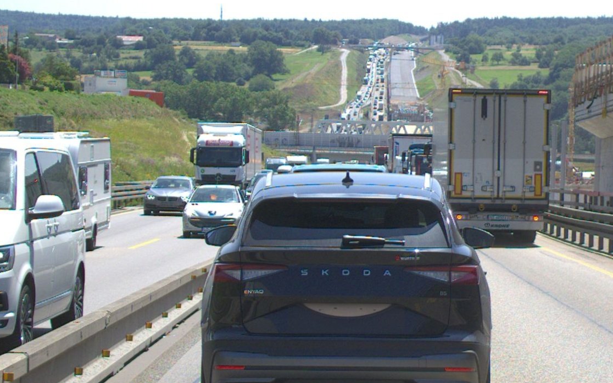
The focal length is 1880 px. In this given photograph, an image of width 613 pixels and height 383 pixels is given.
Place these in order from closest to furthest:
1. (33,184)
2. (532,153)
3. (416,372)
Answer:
(416,372)
(33,184)
(532,153)

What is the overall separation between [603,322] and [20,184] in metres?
7.15

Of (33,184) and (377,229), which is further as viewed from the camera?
(33,184)

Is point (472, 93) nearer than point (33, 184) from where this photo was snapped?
No

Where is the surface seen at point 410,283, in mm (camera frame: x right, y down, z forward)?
(595, 527, 10810)

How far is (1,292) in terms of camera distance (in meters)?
16.0

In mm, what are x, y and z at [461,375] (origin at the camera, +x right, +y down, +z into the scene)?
(892, 1047, 10774)

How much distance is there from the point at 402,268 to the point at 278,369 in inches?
36.0

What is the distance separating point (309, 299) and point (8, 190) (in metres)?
7.59

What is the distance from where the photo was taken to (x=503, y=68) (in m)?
47.3

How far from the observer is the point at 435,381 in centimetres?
1077

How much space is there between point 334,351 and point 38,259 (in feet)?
20.1

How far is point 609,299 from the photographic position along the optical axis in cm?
2591

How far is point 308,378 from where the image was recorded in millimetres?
10812

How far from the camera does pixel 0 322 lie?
52.4 ft

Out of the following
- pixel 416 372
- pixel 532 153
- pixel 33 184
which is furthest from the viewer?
pixel 532 153

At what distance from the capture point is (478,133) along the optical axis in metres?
47.5

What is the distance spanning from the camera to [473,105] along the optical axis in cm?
4721

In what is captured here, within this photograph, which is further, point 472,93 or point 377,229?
point 472,93

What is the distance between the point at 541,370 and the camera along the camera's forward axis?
51.5 ft

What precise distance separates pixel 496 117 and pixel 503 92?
68 cm

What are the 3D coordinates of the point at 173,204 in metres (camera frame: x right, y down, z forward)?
(-4.95, 0.46, 70.38)

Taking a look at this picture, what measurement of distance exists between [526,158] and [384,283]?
3703cm
